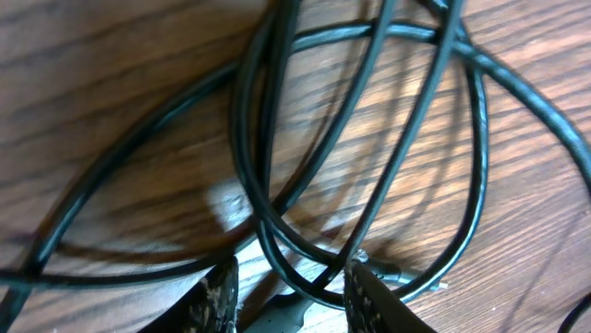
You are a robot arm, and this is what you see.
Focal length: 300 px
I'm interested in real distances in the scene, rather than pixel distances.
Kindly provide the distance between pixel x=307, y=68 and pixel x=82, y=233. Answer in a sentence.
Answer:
As the crow flies, pixel x=307, y=68 to pixel x=82, y=233 is 0.078 metres.
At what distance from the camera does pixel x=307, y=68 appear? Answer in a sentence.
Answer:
Relative to the camera, pixel x=307, y=68 sits at a depth of 0.083 metres.
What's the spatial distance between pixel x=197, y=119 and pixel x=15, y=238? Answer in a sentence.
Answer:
The vector from pixel x=197, y=119 to pixel x=15, y=238 has a length of 0.057 metres.
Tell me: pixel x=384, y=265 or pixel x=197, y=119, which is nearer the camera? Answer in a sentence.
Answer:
Between pixel x=384, y=265 and pixel x=197, y=119, the one that comes first in depth is pixel x=197, y=119.
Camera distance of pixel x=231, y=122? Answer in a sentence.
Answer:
The camera is separated from pixel x=231, y=122 by 0.081 metres.
